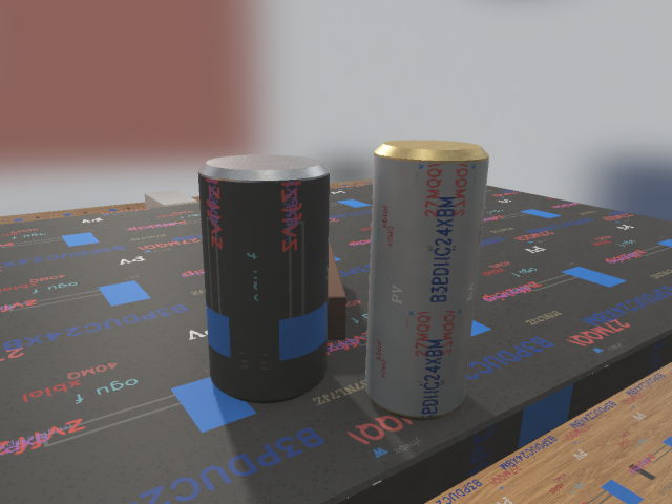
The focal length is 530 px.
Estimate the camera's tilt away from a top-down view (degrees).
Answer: 73
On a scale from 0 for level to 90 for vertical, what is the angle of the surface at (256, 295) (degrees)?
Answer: 90
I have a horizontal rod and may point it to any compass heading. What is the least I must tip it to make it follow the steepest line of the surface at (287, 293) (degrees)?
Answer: 90
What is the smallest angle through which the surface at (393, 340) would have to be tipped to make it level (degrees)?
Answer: 90
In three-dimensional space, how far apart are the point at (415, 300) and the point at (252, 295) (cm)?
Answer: 7.7
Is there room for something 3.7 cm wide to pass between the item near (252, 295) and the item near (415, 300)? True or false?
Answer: False
